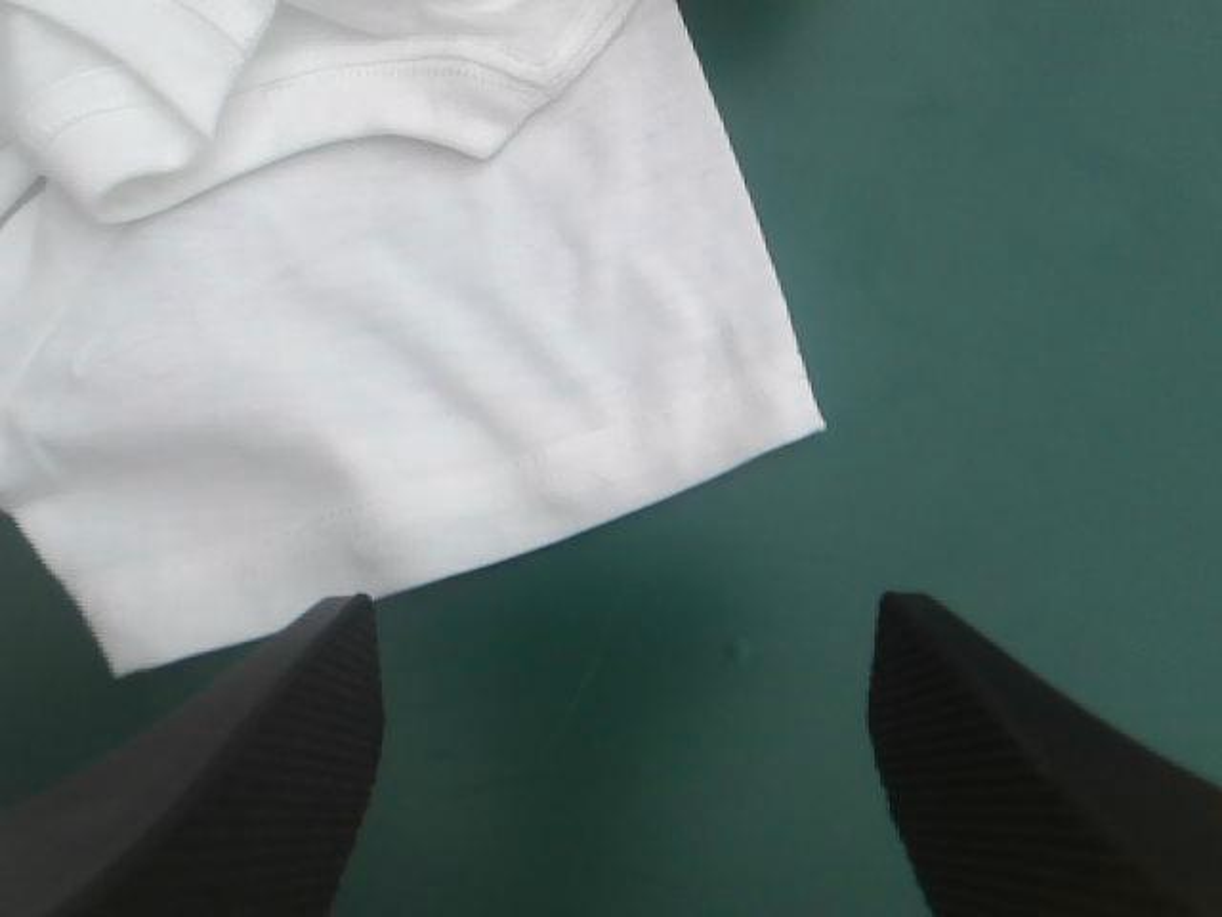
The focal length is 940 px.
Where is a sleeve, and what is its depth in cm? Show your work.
Location: (422, 383)
Opposite edges: (315, 156), (447, 575)
Size in pixels = sqrt((447 - 315)^2 + (575 - 156)^2) = 439 px
Real size ≈ 11.3 cm
Distance from the camera = focal length * real size / size in pixels = 940 * 11.3 / 439 = 24.2 cm
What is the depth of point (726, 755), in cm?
23.3
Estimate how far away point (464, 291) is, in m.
0.24
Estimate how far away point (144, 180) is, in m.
0.24
